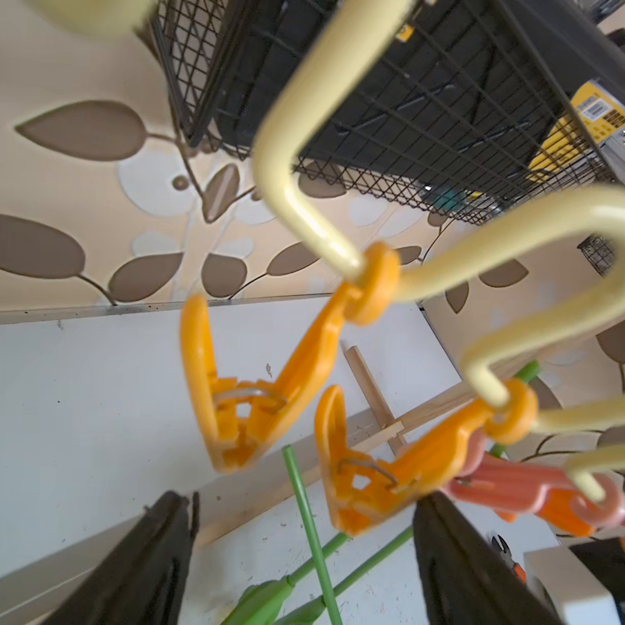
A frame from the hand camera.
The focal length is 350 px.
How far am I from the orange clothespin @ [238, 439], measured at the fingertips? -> 1.2 inches
